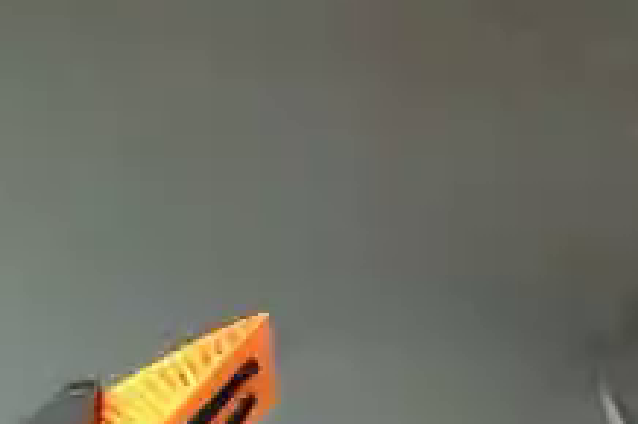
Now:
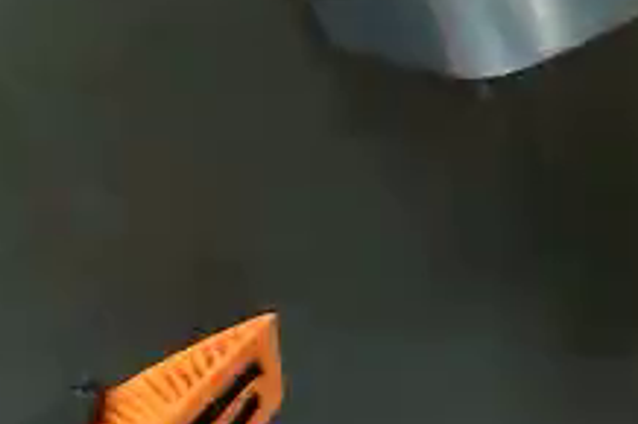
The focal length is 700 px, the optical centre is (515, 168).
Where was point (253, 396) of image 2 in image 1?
on the gripper
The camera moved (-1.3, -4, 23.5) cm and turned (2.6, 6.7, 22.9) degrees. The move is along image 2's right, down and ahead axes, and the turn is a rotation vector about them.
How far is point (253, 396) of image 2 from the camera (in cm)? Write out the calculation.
Match in image 1: it moves with the camera, so can't triangulate
Depth ~ 17.1 cm
